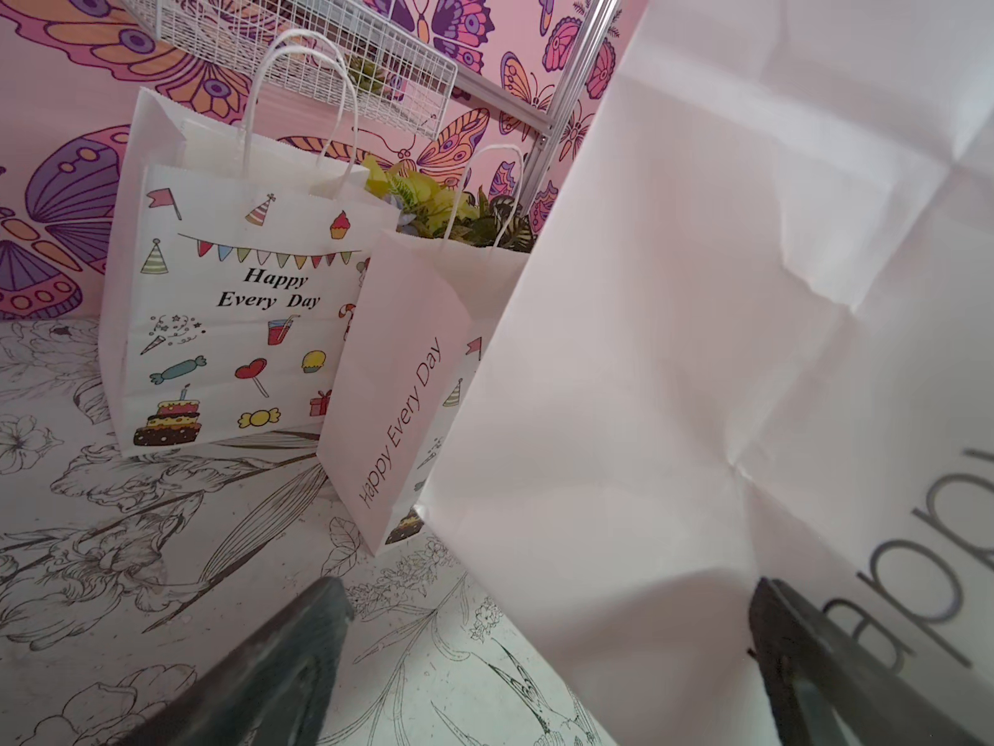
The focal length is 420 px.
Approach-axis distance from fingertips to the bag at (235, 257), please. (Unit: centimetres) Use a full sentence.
The along-axis distance from the fingertips to the bag at (235, 257) works out to 28.6 centimeters.
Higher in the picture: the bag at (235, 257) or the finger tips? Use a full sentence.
In the picture, the bag at (235, 257) appears higher than the finger tips.
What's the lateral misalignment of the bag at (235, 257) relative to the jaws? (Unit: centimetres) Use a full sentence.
Seen from the wrist camera, the bag at (235, 257) is offset from the fingertips by 26.4 centimeters to the left.
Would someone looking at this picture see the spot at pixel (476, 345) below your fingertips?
No.
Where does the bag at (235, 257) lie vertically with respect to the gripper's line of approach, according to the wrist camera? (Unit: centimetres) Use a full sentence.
Seen from the wrist camera, the bag at (235, 257) sits off the gripper axis vertically, at 0.6 centimeters up.
